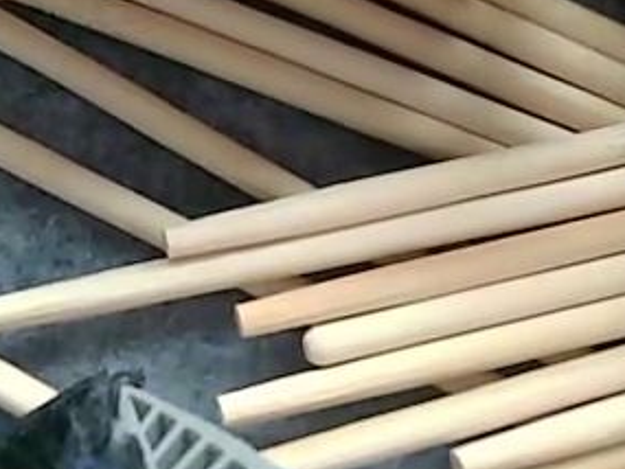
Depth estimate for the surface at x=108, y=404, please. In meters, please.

about 0.123 m

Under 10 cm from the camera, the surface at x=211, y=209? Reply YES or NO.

NO

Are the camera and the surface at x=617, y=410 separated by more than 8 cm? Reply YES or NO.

YES

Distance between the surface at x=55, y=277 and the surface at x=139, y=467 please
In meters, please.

about 0.037 m

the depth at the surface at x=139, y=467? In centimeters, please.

about 11.0 cm

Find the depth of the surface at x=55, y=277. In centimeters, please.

about 13.6 cm

